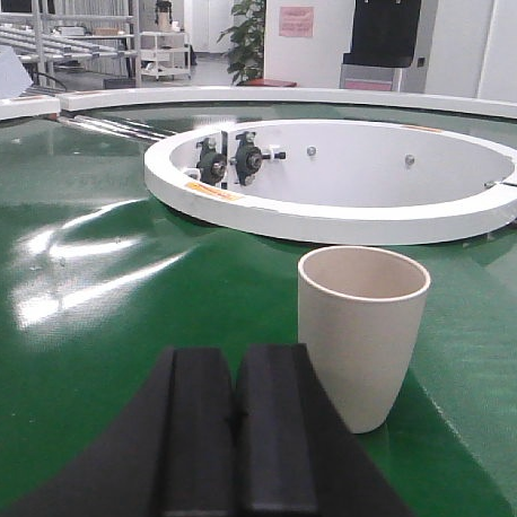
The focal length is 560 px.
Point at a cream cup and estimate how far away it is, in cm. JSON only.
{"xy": [361, 334], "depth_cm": 30.9}
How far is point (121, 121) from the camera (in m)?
1.288
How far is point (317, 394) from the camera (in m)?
0.103
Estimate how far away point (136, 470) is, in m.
0.081
